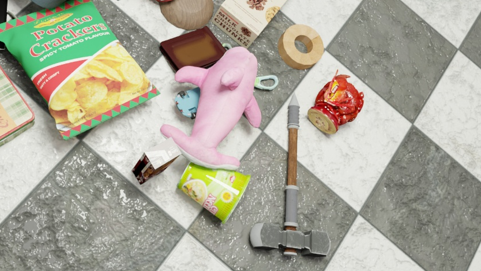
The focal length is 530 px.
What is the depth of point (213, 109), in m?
0.879
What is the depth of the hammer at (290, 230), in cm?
102.3
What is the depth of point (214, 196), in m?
0.895
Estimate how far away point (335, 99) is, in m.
1.010
